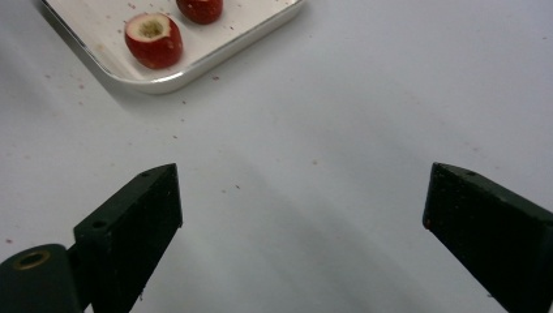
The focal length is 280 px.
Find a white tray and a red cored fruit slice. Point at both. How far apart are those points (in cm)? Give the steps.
White tray: at (93, 18), depth ≈ 18.4 cm
Red cored fruit slice: at (153, 34), depth ≈ 16.2 cm
Gap in the image plane ≈ 5.3 cm
Depth gap = 18.4 − 16.2 = 2.2 cm
Total distance = √(gap in the image plane² + depth gap²) = √(5.3² + 2.2²) = 5.7 cm
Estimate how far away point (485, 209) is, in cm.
6.7
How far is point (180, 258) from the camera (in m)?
0.128
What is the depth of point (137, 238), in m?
0.069
